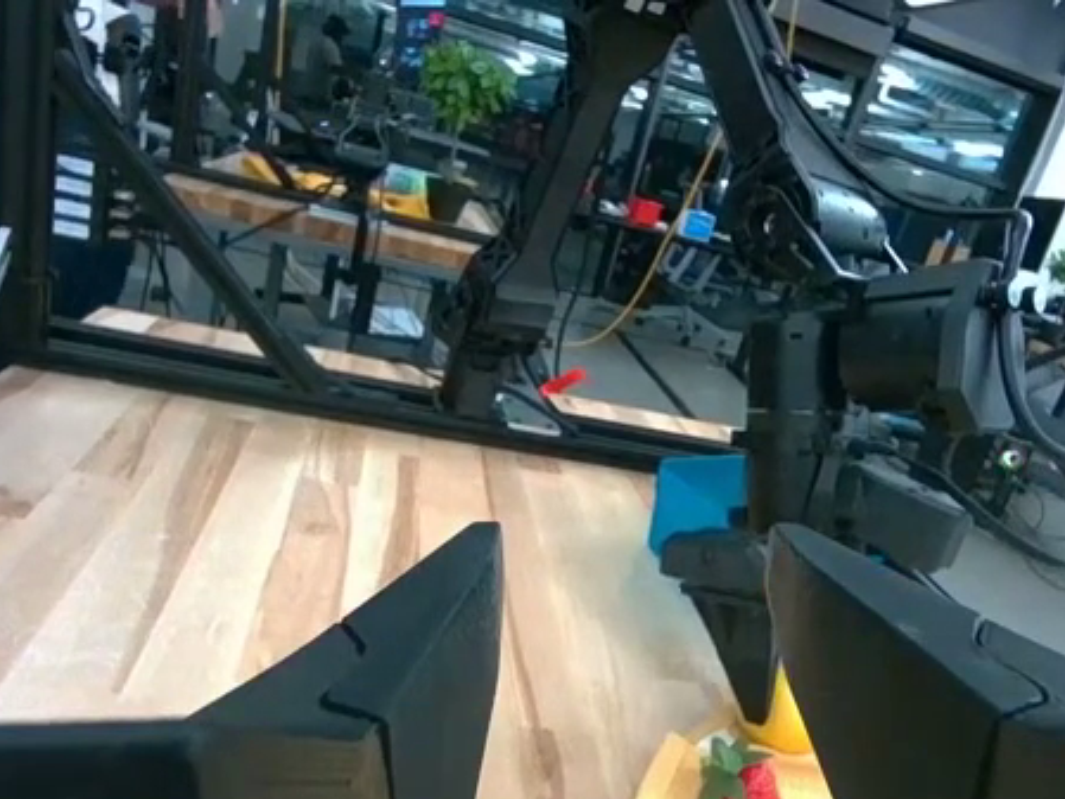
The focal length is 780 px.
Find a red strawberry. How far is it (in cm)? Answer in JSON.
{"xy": [741, 795], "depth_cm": 33.9}
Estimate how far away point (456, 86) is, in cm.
191.5
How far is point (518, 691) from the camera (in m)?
0.40
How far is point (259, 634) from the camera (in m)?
0.39
